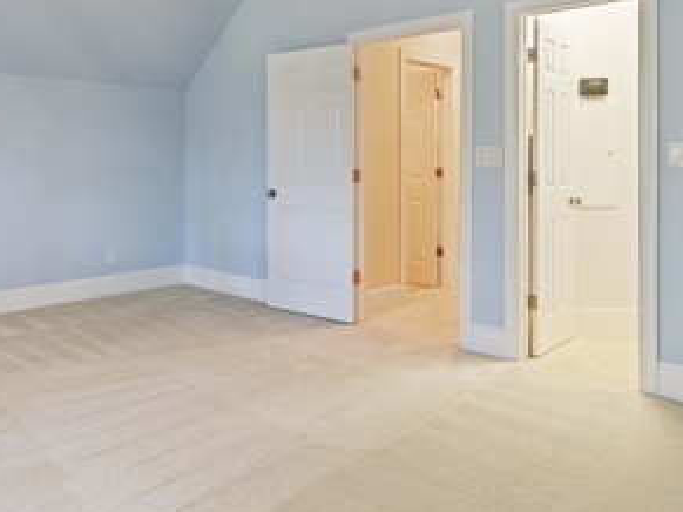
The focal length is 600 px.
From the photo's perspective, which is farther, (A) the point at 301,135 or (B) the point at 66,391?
(A) the point at 301,135

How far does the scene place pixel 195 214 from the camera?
6.01 meters

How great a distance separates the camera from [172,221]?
6.02 meters

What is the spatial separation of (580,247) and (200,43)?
3685mm

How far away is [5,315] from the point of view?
184 inches

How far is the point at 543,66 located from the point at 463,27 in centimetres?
56

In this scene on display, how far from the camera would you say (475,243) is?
4.09 meters

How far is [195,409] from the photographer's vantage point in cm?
307

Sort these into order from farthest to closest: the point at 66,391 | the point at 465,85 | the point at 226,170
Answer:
1. the point at 226,170
2. the point at 465,85
3. the point at 66,391

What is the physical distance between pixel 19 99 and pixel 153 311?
2.17 metres

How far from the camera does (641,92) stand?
11.2 feet

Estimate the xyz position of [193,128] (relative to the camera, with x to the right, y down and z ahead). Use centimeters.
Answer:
(-156, -134, 594)

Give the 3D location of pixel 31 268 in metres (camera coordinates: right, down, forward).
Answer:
(-2.74, 0.11, 4.95)

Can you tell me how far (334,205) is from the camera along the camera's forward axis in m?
4.75

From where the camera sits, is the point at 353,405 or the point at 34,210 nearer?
the point at 353,405

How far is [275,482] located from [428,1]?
3.21 metres

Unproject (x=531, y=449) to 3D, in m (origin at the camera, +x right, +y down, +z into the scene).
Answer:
(0.79, 0.82, 2.92)

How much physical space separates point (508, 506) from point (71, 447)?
1796mm

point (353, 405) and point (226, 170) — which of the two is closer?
point (353, 405)

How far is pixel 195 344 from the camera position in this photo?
4.13 meters

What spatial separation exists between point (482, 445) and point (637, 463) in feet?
1.97

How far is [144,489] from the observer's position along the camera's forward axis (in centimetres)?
234

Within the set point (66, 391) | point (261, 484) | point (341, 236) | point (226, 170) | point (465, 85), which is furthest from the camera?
point (226, 170)
